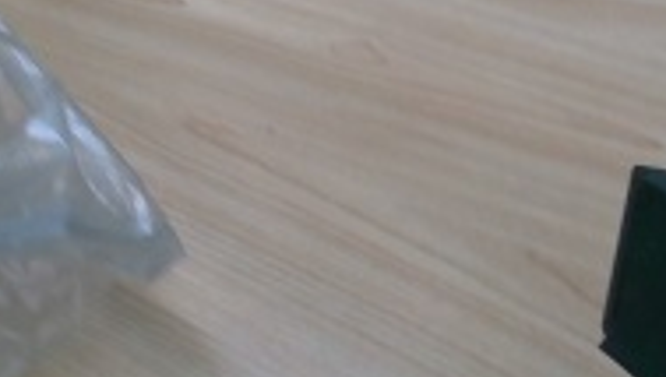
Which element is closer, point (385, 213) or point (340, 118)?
point (385, 213)

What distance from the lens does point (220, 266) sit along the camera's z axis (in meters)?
0.228

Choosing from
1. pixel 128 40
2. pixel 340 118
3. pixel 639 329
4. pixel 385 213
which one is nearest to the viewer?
pixel 639 329

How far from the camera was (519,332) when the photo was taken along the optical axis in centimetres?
22.0

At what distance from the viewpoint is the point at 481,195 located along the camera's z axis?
246 mm

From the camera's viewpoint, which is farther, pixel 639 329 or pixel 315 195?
pixel 315 195

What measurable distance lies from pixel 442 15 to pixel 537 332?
0.424 ft

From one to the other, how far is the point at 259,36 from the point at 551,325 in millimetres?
143

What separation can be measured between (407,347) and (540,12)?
0.483 feet

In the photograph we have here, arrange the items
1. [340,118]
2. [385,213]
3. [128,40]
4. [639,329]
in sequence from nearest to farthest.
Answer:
1. [639,329]
2. [385,213]
3. [340,118]
4. [128,40]

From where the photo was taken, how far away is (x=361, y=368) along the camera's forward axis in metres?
0.211

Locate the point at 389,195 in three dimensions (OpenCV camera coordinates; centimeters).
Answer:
(1.6, 0.2, 24.5)

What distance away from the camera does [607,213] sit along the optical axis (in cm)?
24.4

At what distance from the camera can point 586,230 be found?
0.240 metres

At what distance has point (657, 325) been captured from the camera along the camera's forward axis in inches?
3.76

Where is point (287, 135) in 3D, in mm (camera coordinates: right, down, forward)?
(-16, -18, 259)

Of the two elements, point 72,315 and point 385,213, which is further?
point 385,213

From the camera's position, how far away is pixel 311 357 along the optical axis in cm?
21.2

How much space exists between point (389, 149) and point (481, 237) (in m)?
0.041

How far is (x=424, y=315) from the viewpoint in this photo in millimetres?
222

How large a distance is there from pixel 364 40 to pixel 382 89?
25 millimetres

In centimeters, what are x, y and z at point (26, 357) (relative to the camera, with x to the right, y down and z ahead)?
(-8.6, 4.8, 20.7)
